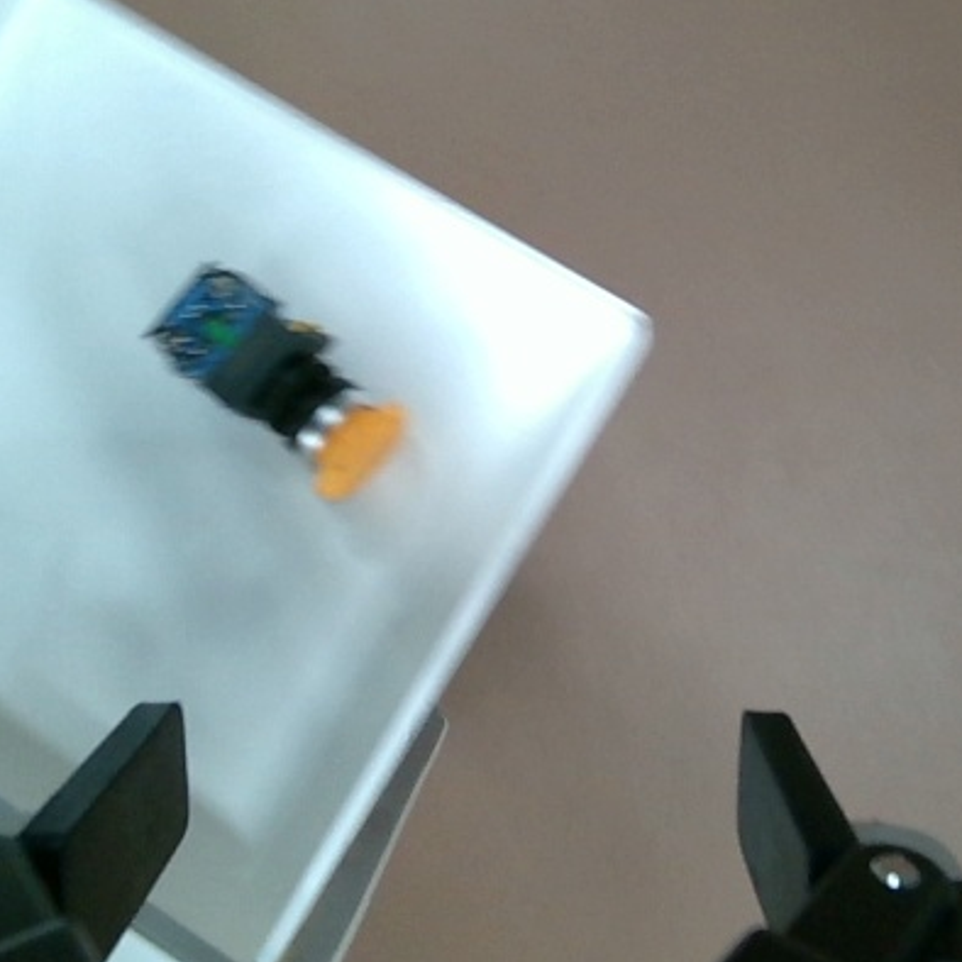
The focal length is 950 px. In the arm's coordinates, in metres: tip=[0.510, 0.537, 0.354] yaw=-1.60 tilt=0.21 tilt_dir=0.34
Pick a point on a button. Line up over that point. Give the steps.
Button: pixel (289, 394)
Spot straight below the gripper: (560, 552)
Gap right in the image ≈ -0.072 m
Gap up in the image ≈ 0.071 m
Image right, in the arm's axes = (cos(yaw), sin(yaw)) = (cos(-1.60), sin(-1.60)) = (-0.029, -1.000)
Image up, in the arm's axes = (-sin(yaw), cos(yaw)) = (1.000, -0.029)
Move = gap right × image right + gap up × image up = -0.072 × (-0.029, -1.000) + 0.071 × (1.000, -0.029) = (0.073, 0.070) m
Goal = tip + move = (0.510, 0.537) + (0.073, 0.070) = (0.583, 0.607) m
Distance to move = √(0.073² + 0.070²) = 0.101 m
Lined up to begin with (within 0.02 m)? 0.101 ≥ 0.02, so no
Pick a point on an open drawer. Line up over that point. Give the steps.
Open drawer: pixel (42, 606)
Spot straight below the gripper: (560, 552)
Gap right in the image ≈ -0.170 m
Gap up in the image ≈ 0.001 m
Image right, in the arm's axes = (cos(yaw), sin(yaw)) = (cos(-1.60), sin(-1.60)) = (-0.029, -1.000)
Image up, in the arm's axes = (-sin(yaw), cos(yaw)) = (1.000, -0.029)
Move = gap right × image right + gap up × image up = -0.170 × (-0.029, -1.000) + 0.001 × (1.000, -0.029) = (0.006, 0.170) m
Goal = tip + move = (0.510, 0.537) + (0.006, 0.170) = (0.516, 0.707) m
Distance to move = √(0.006² + 0.170²) = 0.170 m
Lined up to begin with (within 0.02 m)? 0.170 ≥ 0.02, so no
